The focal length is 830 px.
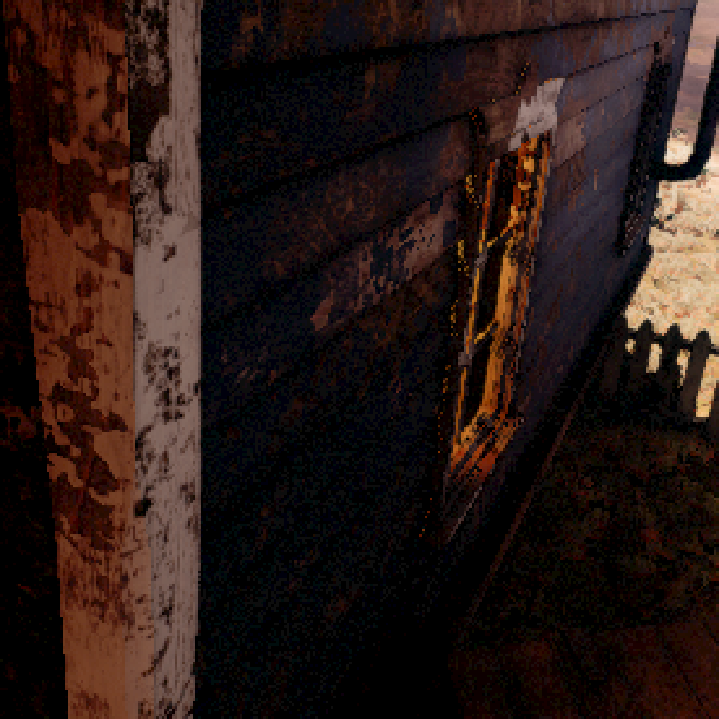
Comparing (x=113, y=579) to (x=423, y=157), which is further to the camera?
(x=423, y=157)

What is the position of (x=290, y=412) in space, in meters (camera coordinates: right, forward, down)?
(-0.14, 1.89, 0.11)

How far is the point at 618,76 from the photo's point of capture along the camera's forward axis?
4.60 metres

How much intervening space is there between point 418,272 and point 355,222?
1.60 ft

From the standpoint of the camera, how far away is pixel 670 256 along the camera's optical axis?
1145 cm

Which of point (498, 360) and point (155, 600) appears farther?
point (498, 360)

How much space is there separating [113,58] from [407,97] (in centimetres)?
101

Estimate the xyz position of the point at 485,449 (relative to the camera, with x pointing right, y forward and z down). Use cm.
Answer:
(57, 364, 38)

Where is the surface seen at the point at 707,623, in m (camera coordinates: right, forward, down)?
(1.23, 2.89, 0.92)

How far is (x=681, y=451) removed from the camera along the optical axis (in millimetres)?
6998

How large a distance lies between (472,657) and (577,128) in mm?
2492

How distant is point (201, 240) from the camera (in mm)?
1419

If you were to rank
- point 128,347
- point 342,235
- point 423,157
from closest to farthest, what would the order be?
point 128,347 < point 342,235 < point 423,157

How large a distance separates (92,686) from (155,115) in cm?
104

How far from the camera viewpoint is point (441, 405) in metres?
2.95

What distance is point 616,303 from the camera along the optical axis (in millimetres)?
7215

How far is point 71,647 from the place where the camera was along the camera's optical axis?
162 cm

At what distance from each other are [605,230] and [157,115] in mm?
4911

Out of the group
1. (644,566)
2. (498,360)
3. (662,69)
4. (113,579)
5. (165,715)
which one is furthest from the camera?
(662,69)

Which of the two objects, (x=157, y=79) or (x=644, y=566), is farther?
(x=644, y=566)

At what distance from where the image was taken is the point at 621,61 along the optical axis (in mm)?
4603

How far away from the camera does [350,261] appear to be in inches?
77.5

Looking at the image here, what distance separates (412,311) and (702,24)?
28727mm
